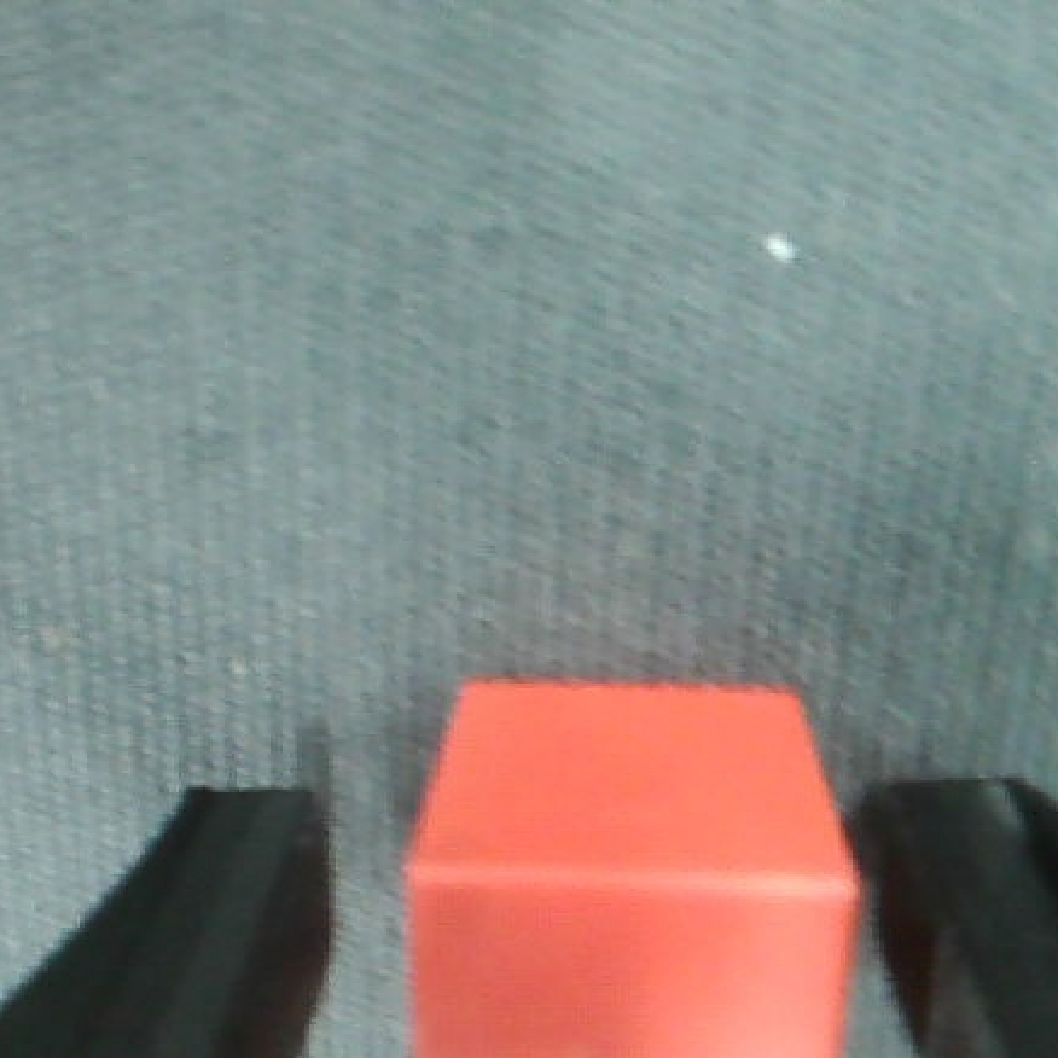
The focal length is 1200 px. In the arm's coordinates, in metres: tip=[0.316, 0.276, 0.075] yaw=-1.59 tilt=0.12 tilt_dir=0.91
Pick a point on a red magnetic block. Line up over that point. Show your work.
Red magnetic block: at (636, 887)
Where the gripper would land: (593, 837)
Offset right in the image ≈ 0.005 m
Offset up in the image ≈ 0.013 m (measured in the arm's xy plane; from this camera angle, the point appears below the landing spot)
Image right, in the arm's axes = (cos(yaw), sin(yaw)) = (cos(-1.59), sin(-1.59)) = (-0.019, -1.000)
Image up, in the arm's axes = (-sin(yaw), cos(yaw)) = (1.000, -0.019)
Move = offset right * image right + offset up * image up = 0.005 * (-0.019, -1.000) + 0.013 * (1.000, -0.019) = (0.013, -0.005) m
Target = tip + move = (0.316, 0.276) + (0.013, -0.005) = (0.329, 0.271) m
Length of the move = sqrt(0.013^2 + (-0.005)^2) = 0.014 m
Already lined up (within 0.02 m)? 0.014 < 0.02, so yes
